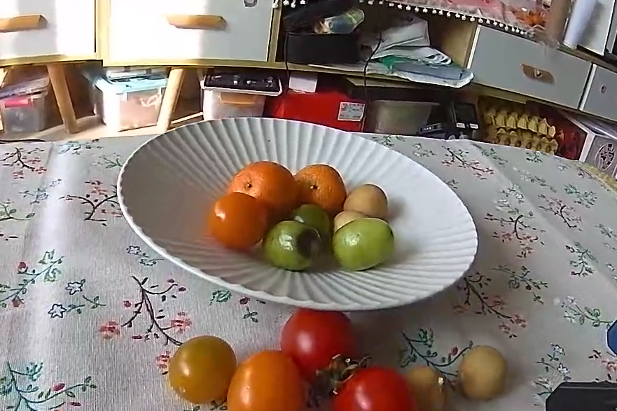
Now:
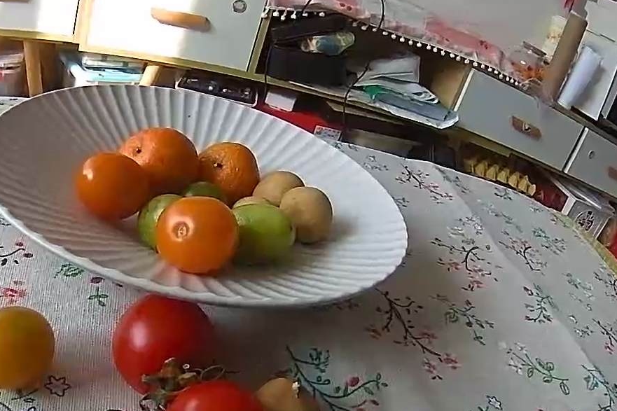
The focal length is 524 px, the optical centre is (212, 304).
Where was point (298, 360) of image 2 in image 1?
[411, 340]
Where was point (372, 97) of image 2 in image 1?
[390, 67]
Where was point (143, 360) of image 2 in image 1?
[313, 360]
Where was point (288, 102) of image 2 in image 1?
[311, 83]
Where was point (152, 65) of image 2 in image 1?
[175, 69]
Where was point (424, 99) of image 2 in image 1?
[437, 61]
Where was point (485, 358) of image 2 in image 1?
[545, 314]
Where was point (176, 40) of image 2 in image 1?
[195, 42]
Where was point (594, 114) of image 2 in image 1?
[600, 50]
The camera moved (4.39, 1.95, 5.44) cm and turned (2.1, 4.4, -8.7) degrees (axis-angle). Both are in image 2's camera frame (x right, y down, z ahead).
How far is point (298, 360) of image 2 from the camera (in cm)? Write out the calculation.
Match in image 1: (411, 340)
Lens distortion: too large to triangulate
Depth by eye ≈ 21.3 cm
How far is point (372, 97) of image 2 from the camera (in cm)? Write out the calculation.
Match in image 1: (390, 67)
Lens distortion: too large to triangulate
Depth by eye ≈ 110.3 cm
